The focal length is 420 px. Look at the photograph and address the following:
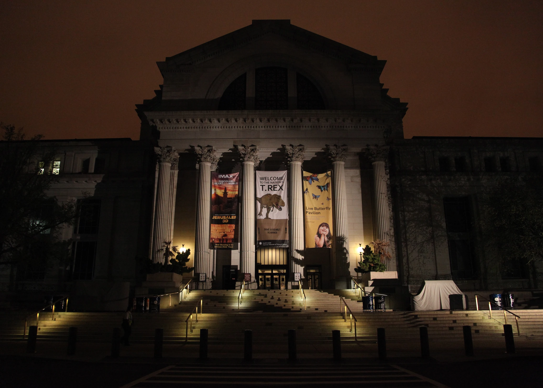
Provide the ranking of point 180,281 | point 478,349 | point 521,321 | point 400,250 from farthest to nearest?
point 400,250 > point 180,281 > point 521,321 > point 478,349

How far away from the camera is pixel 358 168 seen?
36750 millimetres

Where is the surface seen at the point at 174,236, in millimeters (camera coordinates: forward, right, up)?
(35250, -8165, -3550)

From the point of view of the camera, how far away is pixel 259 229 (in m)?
31.4

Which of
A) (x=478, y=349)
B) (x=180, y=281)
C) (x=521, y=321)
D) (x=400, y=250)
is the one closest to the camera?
(x=478, y=349)

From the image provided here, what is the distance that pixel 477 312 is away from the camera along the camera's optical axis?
21656mm

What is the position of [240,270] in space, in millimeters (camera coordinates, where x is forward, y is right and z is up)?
(31344, -2325, -5731)

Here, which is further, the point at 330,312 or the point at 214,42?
the point at 214,42

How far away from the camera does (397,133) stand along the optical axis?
41625 millimetres

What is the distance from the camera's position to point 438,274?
35.6 metres

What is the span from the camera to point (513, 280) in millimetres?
35500

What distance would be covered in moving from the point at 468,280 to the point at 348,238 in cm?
1138

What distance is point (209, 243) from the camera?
1255 inches

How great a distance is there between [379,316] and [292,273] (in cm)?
1058

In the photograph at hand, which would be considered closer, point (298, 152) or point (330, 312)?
point (330, 312)

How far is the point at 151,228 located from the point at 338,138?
17.5 m

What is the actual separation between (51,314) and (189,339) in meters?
8.71

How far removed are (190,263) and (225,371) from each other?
2223cm

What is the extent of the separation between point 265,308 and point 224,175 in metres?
11.5

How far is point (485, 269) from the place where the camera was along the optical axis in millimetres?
35500

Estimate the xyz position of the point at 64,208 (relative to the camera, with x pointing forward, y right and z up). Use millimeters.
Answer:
(30016, -14830, -1036)

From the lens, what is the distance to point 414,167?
38.2m

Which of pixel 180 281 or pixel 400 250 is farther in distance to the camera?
pixel 400 250
